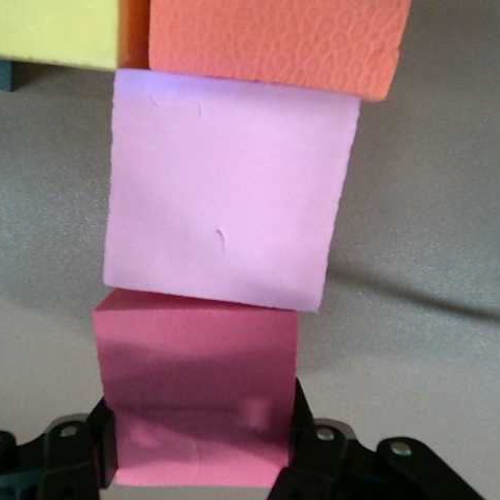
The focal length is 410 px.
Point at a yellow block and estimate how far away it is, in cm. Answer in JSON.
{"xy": [88, 33], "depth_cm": 9.6}
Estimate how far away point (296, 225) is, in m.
0.109
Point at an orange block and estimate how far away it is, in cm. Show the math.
Location: (321, 44)
Opposite edges: (149, 50), (398, 50)
Apparent span = 398 - 149 = 249 px
Physical span ≈ 5.9 cm
Distance from the camera = focal length * physical span / apparent span = 410 * 5.9 / 249 = 9.7 cm
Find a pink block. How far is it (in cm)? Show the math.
Location: (228, 167)
Opposite edges: (111, 175), (338, 203)
Apparent span = sqrt((338 - 111)^2 + (203 - 175)^2) = 229 px
Physical span ≈ 6.1 cm
Distance from the camera = focal length * physical span / apparent span = 410 * 6.1 / 229 = 10.9 cm
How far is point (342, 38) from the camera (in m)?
0.093
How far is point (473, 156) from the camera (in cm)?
15.6
